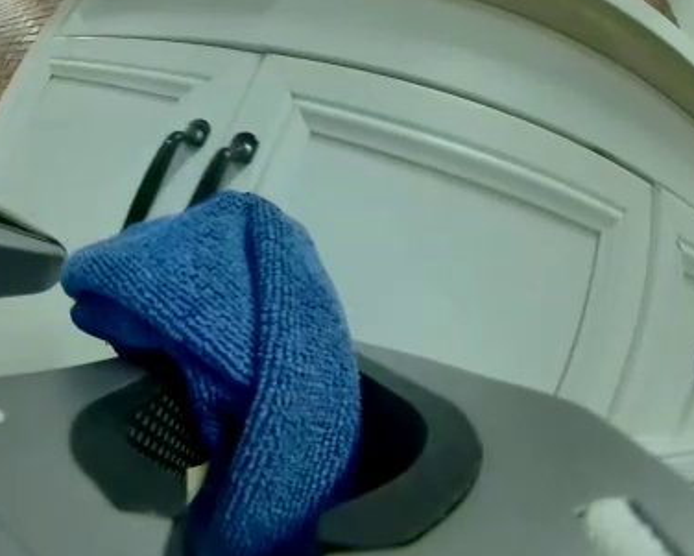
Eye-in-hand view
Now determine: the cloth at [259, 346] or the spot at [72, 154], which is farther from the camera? The spot at [72, 154].
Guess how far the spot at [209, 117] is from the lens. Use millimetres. 141 millimetres.
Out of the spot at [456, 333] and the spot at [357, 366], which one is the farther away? The spot at [456, 333].
